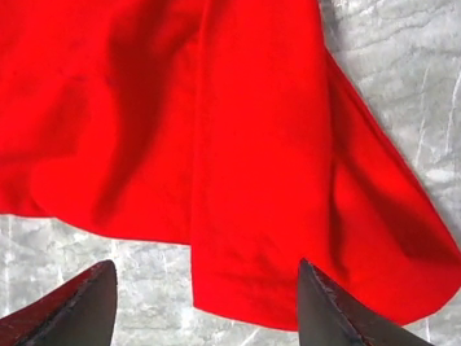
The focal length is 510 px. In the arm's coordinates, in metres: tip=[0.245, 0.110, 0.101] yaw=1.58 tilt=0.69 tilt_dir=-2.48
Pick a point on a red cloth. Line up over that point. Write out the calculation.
Red cloth: at (113, 70)
Spot straight below the gripper: (295, 199)
Offset right in the image ≈ -0.077 m
Offset up in the image ≈ 0.052 m
Image right, in the arm's axes = (cos(yaw), sin(yaw)) = (cos(1.58), sin(1.58)) = (-0.009, 1.000)
Image up, in the arm's axes = (-sin(yaw), cos(yaw)) = (-1.000, -0.009)
Move = offset right * image right + offset up * image up = -0.077 * (-0.009, 1.000) + 0.052 * (-1.000, -0.009) = (-0.051, -0.077) m
Target = tip + move = (0.245, 0.110) + (-0.051, -0.077) = (0.194, 0.033) m
Length of the move = sqrt((-0.051)^2 + (-0.077)^2) = 0.092 m
Lined up to begin with (within 0.02 m)? 0.092 >= 0.02, so no
